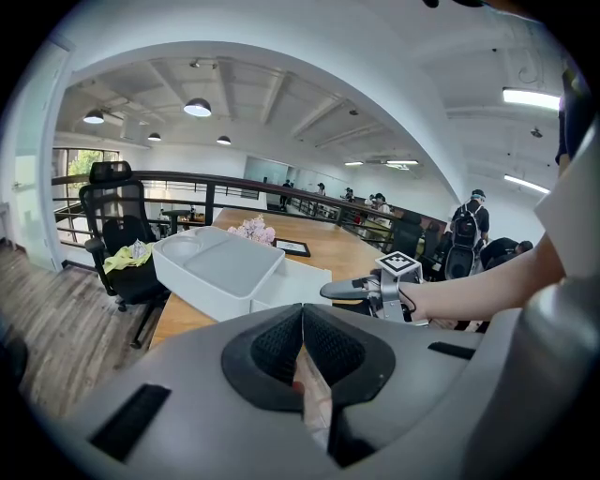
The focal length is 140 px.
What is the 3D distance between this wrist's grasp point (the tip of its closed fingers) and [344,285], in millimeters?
159

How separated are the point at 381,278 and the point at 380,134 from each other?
5.535m

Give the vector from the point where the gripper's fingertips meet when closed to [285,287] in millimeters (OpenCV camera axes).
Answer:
(-48, 70, 231)

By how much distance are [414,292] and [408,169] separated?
648.0 cm

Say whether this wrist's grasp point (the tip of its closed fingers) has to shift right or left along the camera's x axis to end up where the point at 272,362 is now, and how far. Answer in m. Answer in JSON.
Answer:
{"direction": "left", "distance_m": 0.026}

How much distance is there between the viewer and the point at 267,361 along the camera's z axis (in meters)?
0.066

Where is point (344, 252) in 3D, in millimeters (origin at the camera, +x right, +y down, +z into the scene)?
(224, 75, 711)

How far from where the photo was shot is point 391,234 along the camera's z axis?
2.181 m

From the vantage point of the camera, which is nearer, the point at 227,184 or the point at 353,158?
the point at 227,184

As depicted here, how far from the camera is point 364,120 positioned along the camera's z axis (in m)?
3.398

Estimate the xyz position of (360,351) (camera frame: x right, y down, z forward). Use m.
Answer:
(0.029, 0.055, 0.055)

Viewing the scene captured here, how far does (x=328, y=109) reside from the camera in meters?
3.236

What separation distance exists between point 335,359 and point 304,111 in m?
5.623

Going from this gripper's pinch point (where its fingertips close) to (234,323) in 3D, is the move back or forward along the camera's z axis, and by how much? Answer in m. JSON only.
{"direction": "back", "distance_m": 0.035}

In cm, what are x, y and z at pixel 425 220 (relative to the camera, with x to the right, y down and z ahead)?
(450.6, -63.7, 415.7)

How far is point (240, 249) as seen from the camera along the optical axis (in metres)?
0.321

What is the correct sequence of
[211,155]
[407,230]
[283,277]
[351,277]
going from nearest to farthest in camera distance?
[283,277] → [351,277] → [407,230] → [211,155]

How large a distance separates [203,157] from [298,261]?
21.339 feet

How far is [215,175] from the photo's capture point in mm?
960

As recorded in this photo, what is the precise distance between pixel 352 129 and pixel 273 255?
18.692ft

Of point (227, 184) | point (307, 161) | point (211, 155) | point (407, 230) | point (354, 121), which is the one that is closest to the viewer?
point (227, 184)

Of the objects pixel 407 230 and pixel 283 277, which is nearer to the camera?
pixel 283 277

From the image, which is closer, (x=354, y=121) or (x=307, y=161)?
(x=354, y=121)

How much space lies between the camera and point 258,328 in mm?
71

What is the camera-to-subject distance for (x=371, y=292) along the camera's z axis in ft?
0.727

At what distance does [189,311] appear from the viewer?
21.7 centimetres

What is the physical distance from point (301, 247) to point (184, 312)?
48.2 centimetres
